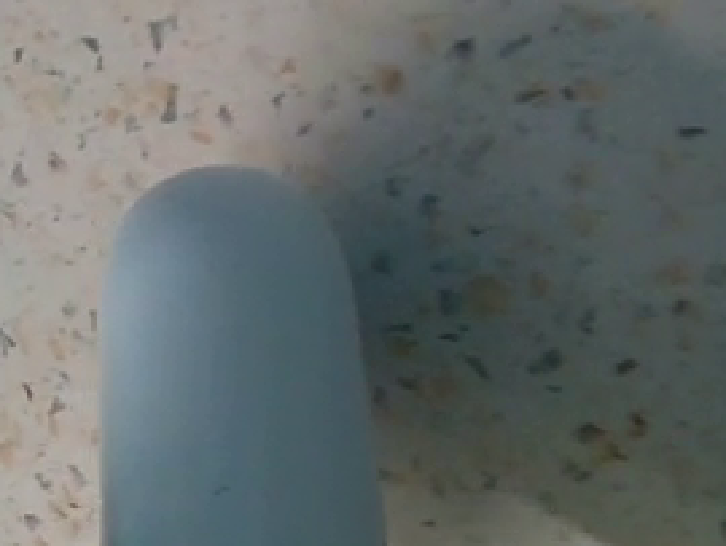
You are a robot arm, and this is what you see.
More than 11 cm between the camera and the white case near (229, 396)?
no
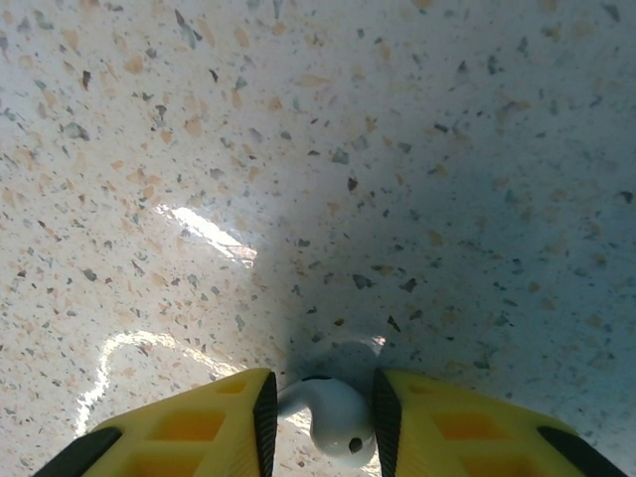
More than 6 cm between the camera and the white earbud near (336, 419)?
yes
